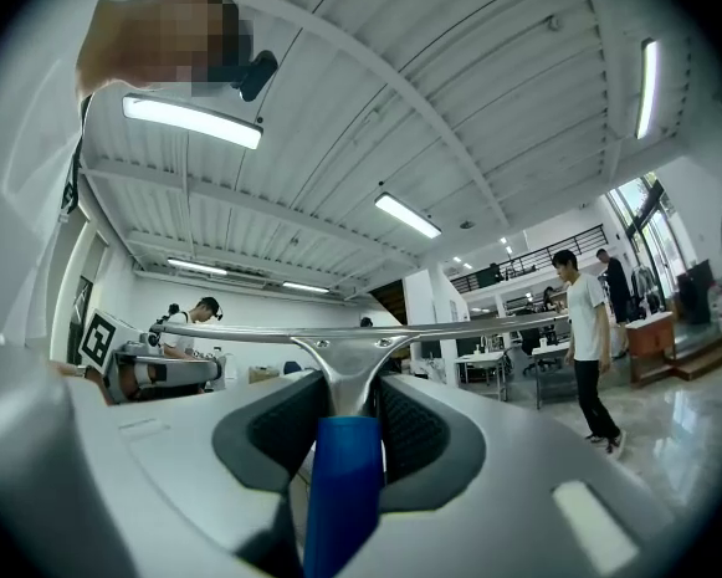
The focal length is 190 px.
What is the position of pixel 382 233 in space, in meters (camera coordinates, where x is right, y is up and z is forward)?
(0.350, 0.917, 2.989)

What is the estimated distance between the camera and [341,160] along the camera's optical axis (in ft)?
5.430

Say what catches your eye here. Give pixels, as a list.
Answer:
- blue handle (342,492)

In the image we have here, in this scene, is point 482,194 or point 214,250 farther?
point 214,250

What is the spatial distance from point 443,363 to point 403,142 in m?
3.212

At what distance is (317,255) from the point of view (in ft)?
11.776

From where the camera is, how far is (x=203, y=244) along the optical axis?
2.776 metres

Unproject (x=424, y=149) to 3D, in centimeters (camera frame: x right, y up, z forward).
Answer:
(64.1, 137.6, 155.5)

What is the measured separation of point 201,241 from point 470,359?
4.984 m

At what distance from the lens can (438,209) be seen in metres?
2.450

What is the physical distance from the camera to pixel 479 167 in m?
1.711

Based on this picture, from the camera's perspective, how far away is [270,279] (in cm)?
419.4

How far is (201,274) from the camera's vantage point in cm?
362.8

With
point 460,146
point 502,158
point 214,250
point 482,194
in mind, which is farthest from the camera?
point 214,250

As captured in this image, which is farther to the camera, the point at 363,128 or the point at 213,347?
the point at 213,347

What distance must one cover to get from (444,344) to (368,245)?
217.1 cm

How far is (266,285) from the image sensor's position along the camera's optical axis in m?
4.472

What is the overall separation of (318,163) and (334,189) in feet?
1.326
